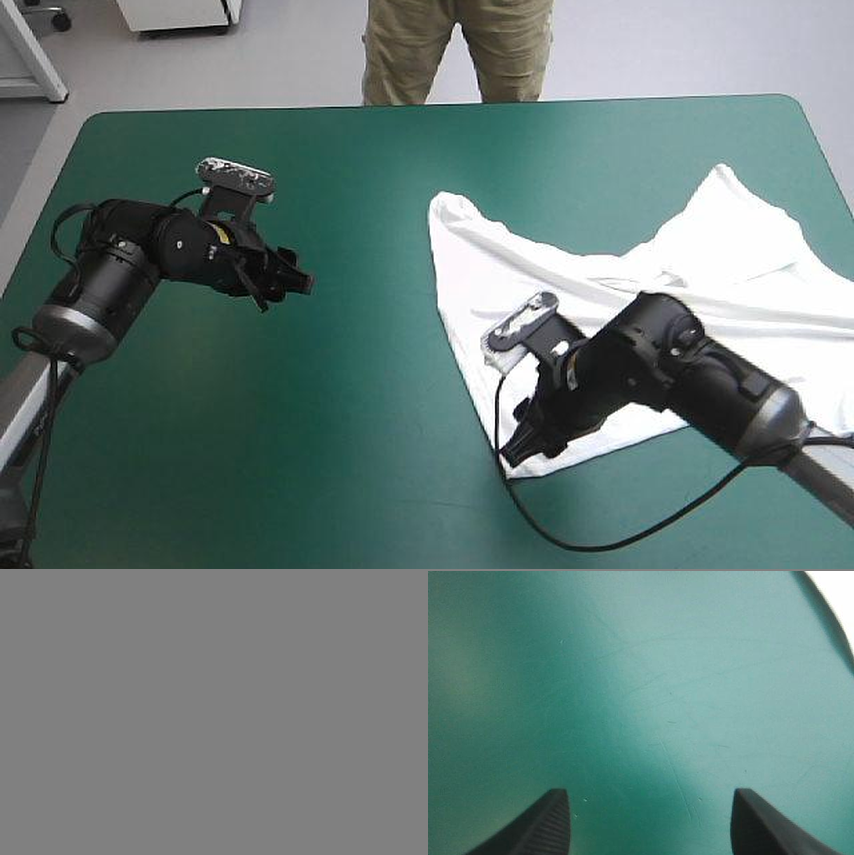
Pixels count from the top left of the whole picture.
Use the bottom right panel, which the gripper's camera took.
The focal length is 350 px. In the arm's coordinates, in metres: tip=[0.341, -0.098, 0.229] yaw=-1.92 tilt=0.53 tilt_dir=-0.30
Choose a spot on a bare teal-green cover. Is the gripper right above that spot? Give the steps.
Bare teal-green cover: pixel (604, 676)
Going straight down, the gripper lands at: (658, 793)
Offset right in the picture: about -0.042 m
Offset up in the picture: about 0.097 m
Picture right, in the arm's axes = (cos(yaw), sin(yaw)) = (cos(-1.92), sin(-1.92)) = (-0.342, -0.940)
Picture up, in the arm's axes = (-sin(yaw), cos(yaw)) = (0.940, -0.342)
Move = offset right * picture right + offset up * picture up = -0.042 * (-0.342, -0.940) + 0.097 * (0.940, -0.342) = (0.106, 0.006) m
Target = tip + move = (0.341, -0.098) + (0.106, 0.006) = (0.447, -0.092) m
Length of the move = sqrt(0.106^2 + 0.006^2) = 0.106 m
Lined up (within 0.02 m)? 0.106 >= 0.02, so no
